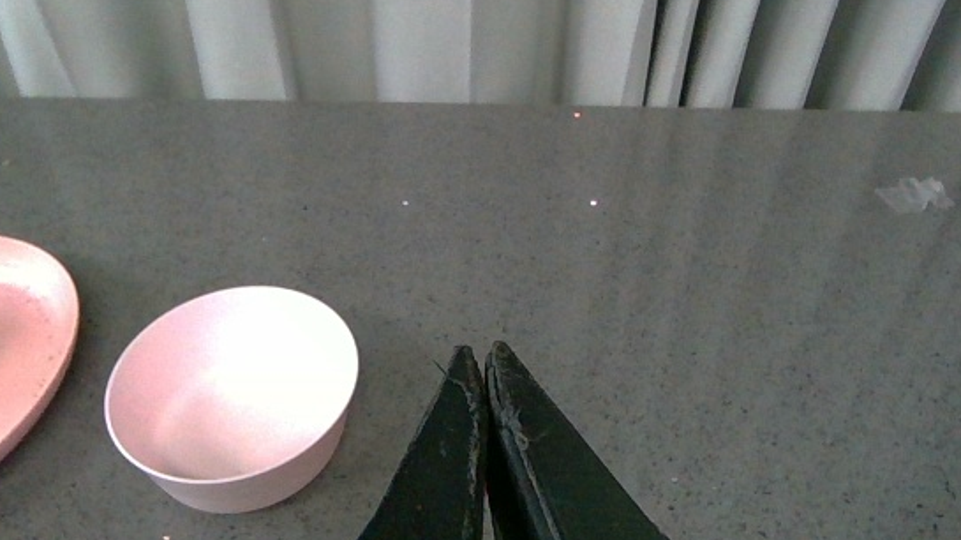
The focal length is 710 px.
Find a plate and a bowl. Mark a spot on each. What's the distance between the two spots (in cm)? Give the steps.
Plate: pixel (4, 304), depth: about 44.2 cm
Bowl: pixel (226, 399), depth: about 38.0 cm
Gap across the image: about 16.5 cm
Depth gap = 44.2 - 38.0 = 6.2 cm
Straight-line distance = sqrt(gap across the image^2 + depth gap^2) = sqrt(16.5^2 + 6.2^2) = 17.6 cm
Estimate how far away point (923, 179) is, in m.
0.572
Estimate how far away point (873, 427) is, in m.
0.368
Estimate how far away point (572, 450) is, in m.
0.077
